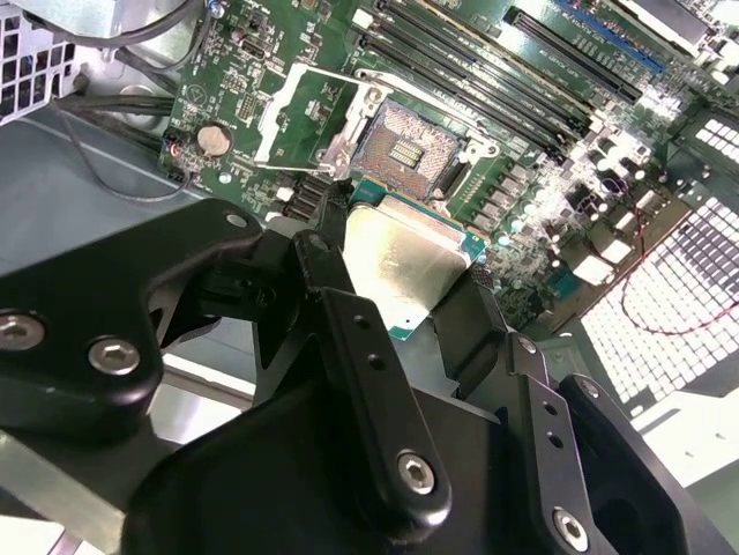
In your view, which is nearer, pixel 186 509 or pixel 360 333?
pixel 186 509

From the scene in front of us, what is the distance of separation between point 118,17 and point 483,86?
19.0 centimetres

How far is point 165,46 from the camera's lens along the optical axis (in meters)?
0.275

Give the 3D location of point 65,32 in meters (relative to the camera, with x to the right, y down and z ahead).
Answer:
(-0.129, -0.103, 0.192)

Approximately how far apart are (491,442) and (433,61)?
0.233 m

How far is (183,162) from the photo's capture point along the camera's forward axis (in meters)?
0.299

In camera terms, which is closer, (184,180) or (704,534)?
(704,534)

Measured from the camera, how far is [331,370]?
0.078m

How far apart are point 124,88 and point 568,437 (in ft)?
1.060

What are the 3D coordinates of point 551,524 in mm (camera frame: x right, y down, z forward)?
(27, 36, 66)

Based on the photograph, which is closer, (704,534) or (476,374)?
(704,534)

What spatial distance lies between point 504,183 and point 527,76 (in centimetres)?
6.6

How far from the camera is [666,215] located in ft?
0.952

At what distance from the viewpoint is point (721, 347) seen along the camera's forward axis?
228 millimetres

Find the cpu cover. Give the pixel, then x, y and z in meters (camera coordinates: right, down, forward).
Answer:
(303, 116), at (-0.041, -0.099, 0.286)

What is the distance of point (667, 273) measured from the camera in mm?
275

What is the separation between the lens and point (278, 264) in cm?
10.8

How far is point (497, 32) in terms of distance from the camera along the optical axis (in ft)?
0.828
